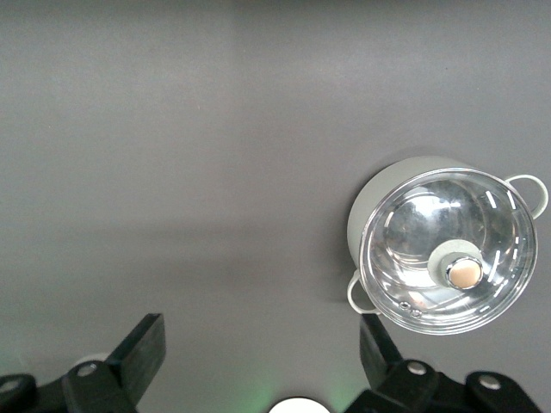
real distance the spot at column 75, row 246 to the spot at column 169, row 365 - 30.7 cm.
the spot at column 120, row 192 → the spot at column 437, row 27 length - 59.2 cm.
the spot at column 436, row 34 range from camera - 50.8 cm.
